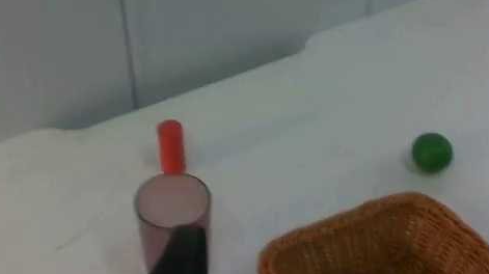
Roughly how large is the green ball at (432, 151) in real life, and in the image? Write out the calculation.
Actual size ≈ 4.5 cm
Endpoints: (432, 133), (432, 172)
Apparent size = 172 - 133 = 39 px
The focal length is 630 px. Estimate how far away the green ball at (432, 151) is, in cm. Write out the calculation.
Distance from the camera = focal length × actual size / apparent size = 630 × 4.5 / 39 = 72.7 cm
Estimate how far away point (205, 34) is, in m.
0.894
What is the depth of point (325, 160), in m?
0.761
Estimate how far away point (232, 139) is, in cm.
79.4
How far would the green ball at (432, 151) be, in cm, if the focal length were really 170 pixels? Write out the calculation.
Distance from the camera = focal length × actual size / apparent size = 170 × 4.5 / 39 = 19.6 cm
